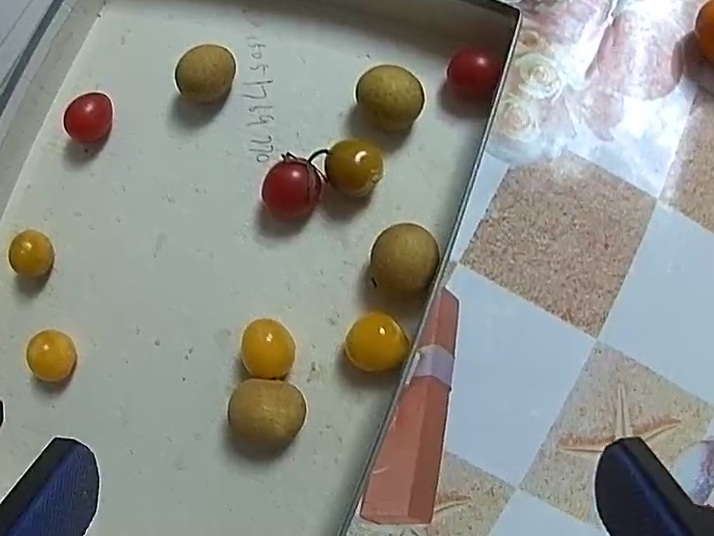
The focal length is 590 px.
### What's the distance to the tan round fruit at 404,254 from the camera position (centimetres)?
~21.0 cm

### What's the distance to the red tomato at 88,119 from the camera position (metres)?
~0.241 m

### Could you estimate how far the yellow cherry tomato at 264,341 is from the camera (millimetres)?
~215 mm

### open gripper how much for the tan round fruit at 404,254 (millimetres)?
~25 mm

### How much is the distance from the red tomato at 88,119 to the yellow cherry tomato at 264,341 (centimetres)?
~12.9 cm

